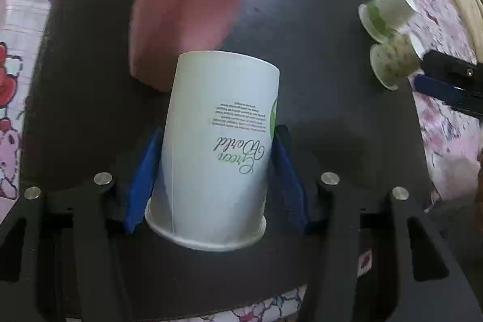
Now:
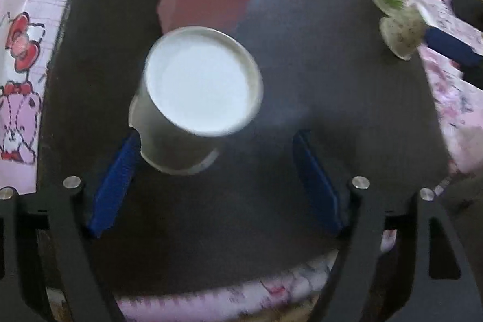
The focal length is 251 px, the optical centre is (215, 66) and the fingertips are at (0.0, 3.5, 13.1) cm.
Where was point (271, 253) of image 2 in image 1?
[248, 279]
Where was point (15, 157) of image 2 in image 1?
out of view
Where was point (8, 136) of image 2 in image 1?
out of view
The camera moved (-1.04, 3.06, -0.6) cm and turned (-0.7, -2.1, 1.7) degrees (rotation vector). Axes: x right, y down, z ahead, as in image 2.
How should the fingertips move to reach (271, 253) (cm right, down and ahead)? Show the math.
In image 1: (248, 279)
Lens distortion: too large to triangulate
Depth ≈ 15.2 cm
Right of the camera ≈ 4.3 cm
Down from the camera ≈ 14.6 cm
Offset = (right, down, depth) - fingertips = (4.3, 14.6, 15.2) - (0.0, 3.5, 13.1) = (4.3, 11.1, 2.1) cm
Is that point where the fingertips would close? no
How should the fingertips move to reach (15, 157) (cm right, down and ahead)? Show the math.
In image 1: out of view, so can't triangulate
Depth ≈ 12.6 cm
Right of the camera ≈ -14.1 cm
Down from the camera ≈ 6.4 cm
Offset = (right, down, depth) - fingertips = (-14.1, 6.4, 12.6) - (0.0, 3.5, 13.1) = (-14.1, 2.9, -0.5) cm
Is that point where the fingertips would close? no
